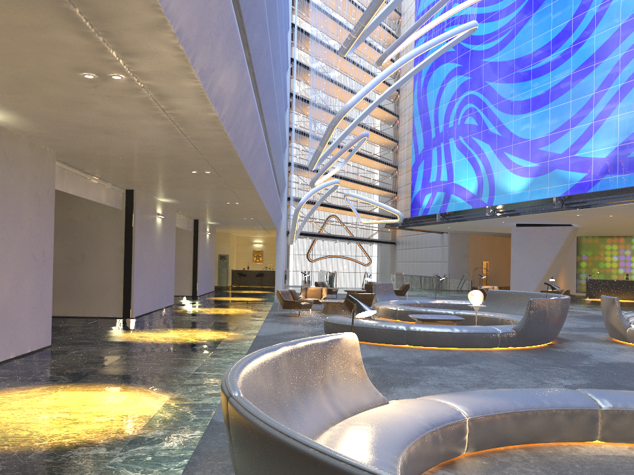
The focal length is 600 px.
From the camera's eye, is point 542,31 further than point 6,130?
Yes

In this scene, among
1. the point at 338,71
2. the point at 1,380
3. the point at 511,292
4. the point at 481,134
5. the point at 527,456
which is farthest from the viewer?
the point at 338,71

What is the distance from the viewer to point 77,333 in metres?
12.5

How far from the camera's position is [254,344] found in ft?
37.5

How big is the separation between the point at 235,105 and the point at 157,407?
14.3ft

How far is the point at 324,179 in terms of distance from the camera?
31790mm

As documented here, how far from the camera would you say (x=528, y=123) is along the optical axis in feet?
101

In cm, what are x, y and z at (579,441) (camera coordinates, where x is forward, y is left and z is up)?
(523, -230, -179)

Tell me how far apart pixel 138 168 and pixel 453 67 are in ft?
97.1

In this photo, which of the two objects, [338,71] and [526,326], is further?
[338,71]

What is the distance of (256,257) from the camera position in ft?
143

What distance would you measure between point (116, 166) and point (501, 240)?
4396 centimetres

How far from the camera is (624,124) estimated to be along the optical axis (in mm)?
25190

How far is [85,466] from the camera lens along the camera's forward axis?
14.6ft

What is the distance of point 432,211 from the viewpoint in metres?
39.7

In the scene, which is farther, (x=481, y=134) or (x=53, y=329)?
(x=481, y=134)

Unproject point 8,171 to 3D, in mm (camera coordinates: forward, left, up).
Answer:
(8973, 4571, 971)

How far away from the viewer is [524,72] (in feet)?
103

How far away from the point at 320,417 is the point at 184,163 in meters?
8.45

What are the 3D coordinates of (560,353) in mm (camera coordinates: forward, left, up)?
(11090, -4492, -2146)

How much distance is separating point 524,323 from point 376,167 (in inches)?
1974

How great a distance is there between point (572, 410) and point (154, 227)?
15.0 m

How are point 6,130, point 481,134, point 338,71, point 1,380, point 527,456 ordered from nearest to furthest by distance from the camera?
1. point 527,456
2. point 1,380
3. point 6,130
4. point 481,134
5. point 338,71
